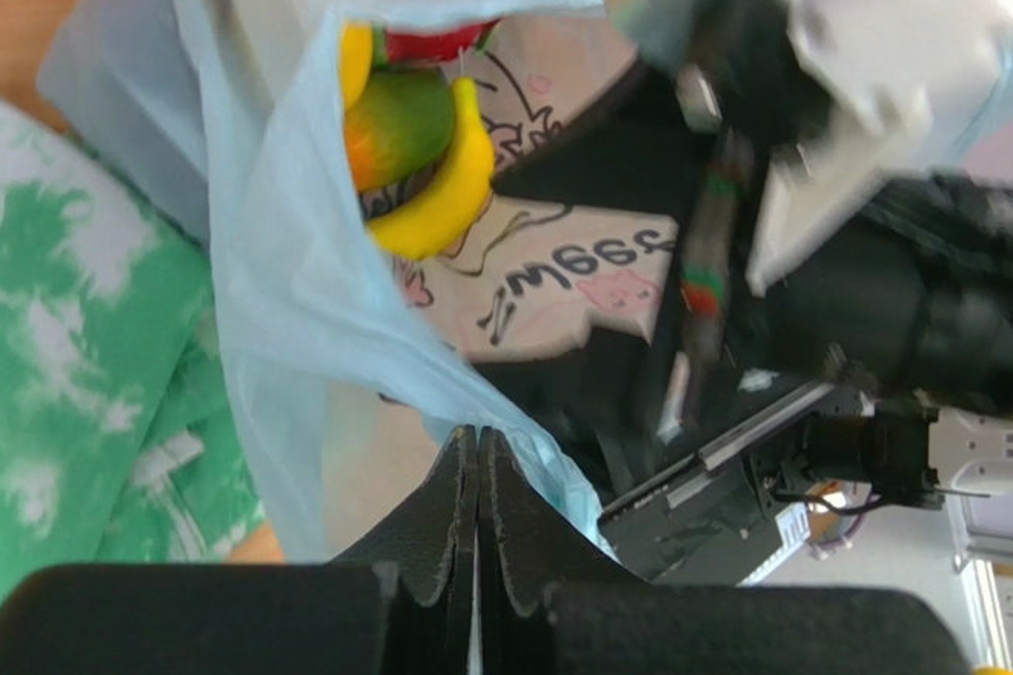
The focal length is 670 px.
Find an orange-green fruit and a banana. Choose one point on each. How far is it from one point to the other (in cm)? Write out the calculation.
Orange-green fruit: at (401, 114), depth ≈ 36.0 cm
Banana: at (423, 225), depth ≈ 38.9 cm
Difference across the image ≈ 5.5 cm
Depth difference = 38.9 − 36.0 = 2.9 cm
Distance = √(difference across the image² + depth difference²) = √(5.5² + 2.9²) = 6.2 cm
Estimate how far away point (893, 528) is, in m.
0.728
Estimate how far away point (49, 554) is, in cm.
28.0
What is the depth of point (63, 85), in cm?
28.6
